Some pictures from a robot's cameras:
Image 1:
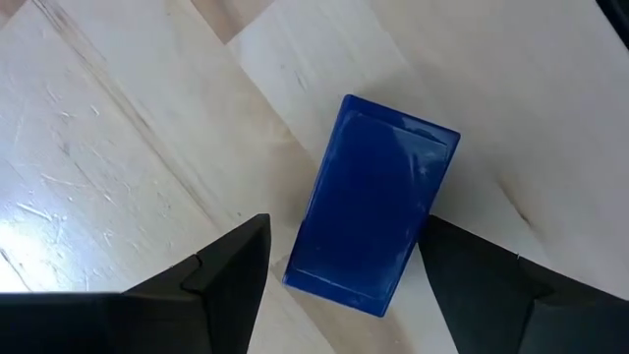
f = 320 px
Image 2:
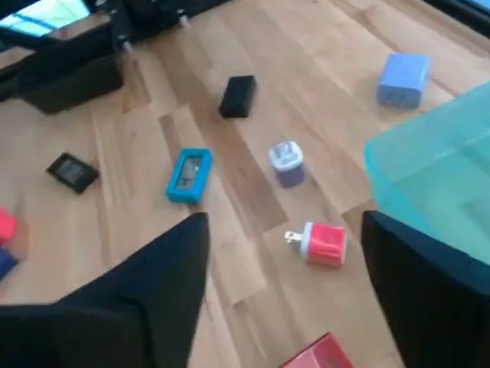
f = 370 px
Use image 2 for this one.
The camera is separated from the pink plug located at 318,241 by 0.308 m.
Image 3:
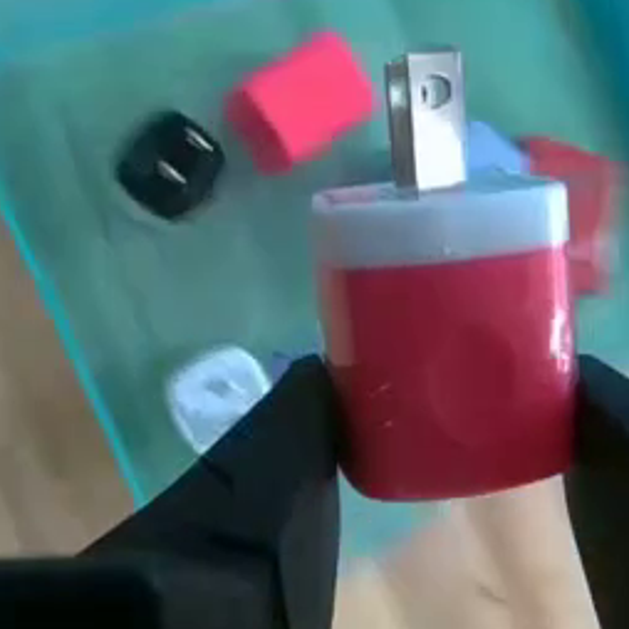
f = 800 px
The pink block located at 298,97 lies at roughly 0.260 m from the camera.
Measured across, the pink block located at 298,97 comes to 0.032 m.
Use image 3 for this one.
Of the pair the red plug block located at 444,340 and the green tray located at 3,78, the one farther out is the green tray.
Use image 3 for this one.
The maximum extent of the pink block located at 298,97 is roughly 0.048 m.
